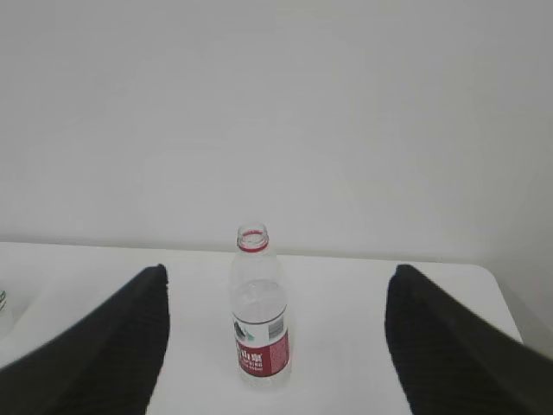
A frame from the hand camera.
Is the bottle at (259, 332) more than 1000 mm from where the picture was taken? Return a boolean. False
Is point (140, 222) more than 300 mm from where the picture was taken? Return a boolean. True
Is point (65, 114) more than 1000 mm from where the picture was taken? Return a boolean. False
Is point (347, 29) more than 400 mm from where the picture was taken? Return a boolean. True
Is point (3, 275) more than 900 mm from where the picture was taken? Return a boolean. False
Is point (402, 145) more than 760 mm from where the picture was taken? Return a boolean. False
